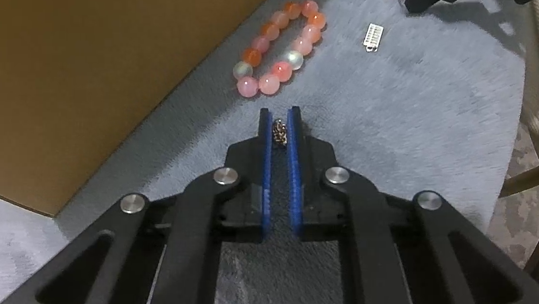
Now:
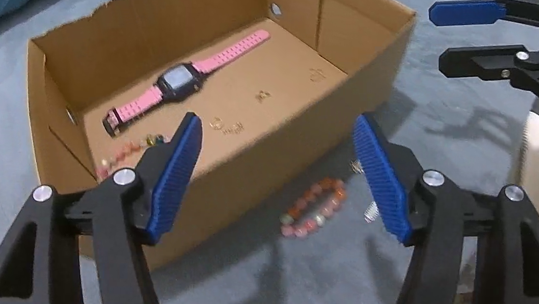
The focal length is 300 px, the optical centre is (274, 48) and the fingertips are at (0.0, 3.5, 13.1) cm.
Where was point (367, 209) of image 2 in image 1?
[363, 35]
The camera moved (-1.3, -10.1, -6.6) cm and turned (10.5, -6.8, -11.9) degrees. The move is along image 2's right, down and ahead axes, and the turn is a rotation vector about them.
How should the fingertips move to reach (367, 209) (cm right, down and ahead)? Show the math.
Match in image 1: (363, 35)
Lens distortion: too large to triangulate
Depth by eye: about 21.7 cm
Right of the camera: about 7.8 cm
Down from the camera: about 13.5 cm
Offset = (right, down, depth) - fingertips = (7.8, 13.5, 21.7) - (0.0, 3.5, 13.1) = (7.8, 10.0, 8.6) cm
Would closing now pinch that exact spot? no
